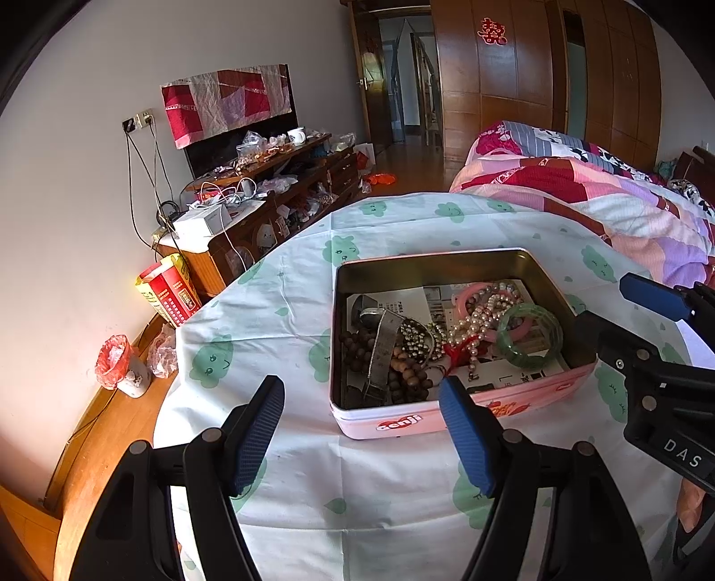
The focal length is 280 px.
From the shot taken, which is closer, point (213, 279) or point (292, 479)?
point (292, 479)

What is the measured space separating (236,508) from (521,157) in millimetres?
1094

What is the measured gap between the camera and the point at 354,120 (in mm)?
2417

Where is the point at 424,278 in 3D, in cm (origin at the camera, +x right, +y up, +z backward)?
(6.6, 3.0, -27.5)

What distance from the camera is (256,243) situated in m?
1.19

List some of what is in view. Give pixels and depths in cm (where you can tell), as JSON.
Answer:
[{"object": "red carton", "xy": [170, 291], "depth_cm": 99.7}, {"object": "metal watch band", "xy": [384, 349]}, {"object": "green bangle", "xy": [529, 335]}, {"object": "pearl strand", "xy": [484, 315]}, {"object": "small bin", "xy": [120, 366]}, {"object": "pink tin box", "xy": [402, 418], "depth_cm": 15.6}]

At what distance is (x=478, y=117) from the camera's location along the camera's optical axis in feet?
7.15

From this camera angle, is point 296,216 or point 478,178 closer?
point 478,178

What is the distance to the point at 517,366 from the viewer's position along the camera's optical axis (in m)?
0.20

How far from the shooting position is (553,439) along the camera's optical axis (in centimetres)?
15.1

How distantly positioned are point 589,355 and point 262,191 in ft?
4.37

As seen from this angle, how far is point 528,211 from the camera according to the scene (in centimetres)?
37.0

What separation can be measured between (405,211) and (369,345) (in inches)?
10.34

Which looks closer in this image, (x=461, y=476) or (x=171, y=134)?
(x=461, y=476)

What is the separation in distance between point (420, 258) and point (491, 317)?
0.09 m

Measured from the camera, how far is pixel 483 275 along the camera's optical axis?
27.3 cm

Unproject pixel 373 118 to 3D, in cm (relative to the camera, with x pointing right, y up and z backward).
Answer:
(15.7, 224.5, -269.9)

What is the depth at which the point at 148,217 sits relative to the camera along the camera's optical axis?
0.98 m
